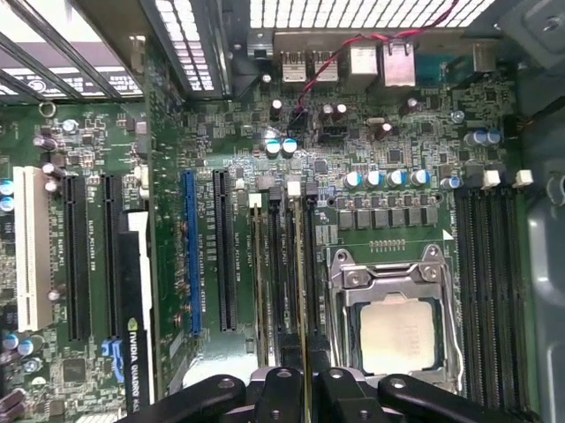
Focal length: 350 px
Query: Is point (229, 352) nearer the camera than point (338, 16) is? (yes/no)
Result: no
Query: Which is the far one, point (398, 48) or point (376, 114)?
Result: point (376, 114)
Query: How far off is point (470, 85) from whoever took this picture, in mm?
Result: 215 mm
Query: What's the straight distance from point (398, 48) over to point (376, 114), in mm?
Result: 39 mm
Query: Looking at this photo, what's the depth of point (54, 393), in mm?
Result: 191 mm
Query: Determine the distance from point (189, 97) to point (229, 352). (in mm)
Result: 148 mm
